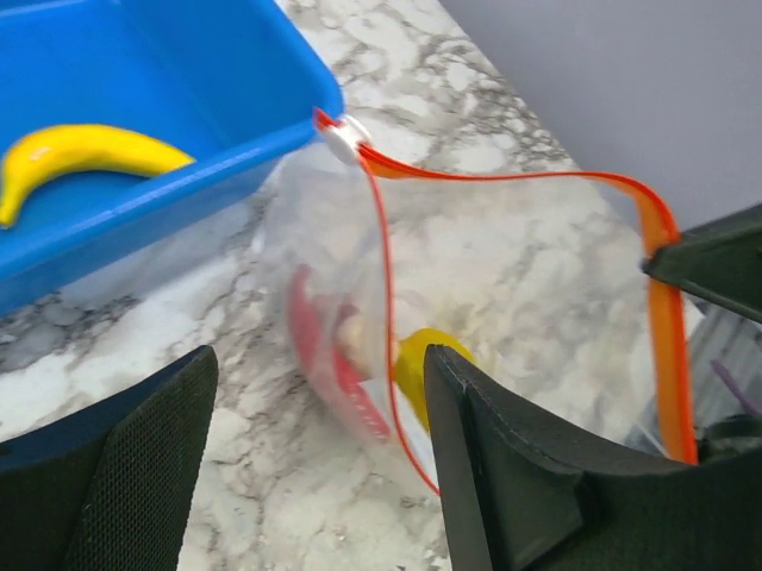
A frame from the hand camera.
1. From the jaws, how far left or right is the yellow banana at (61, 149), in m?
0.198 m left
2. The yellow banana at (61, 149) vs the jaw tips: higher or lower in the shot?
higher
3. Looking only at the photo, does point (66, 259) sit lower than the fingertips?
no
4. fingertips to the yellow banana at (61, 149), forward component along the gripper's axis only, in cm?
24.0 cm
